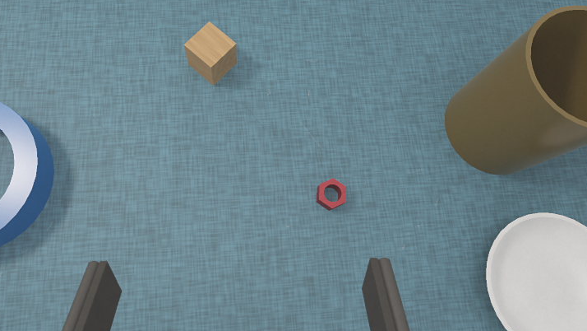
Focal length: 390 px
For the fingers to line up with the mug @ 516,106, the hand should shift 6.2 inches to the right.
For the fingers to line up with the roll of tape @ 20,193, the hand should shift 5.9 inches to the left.
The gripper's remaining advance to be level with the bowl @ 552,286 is 3.2 inches.
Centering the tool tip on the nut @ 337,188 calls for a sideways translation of 2.4 inches to the right.
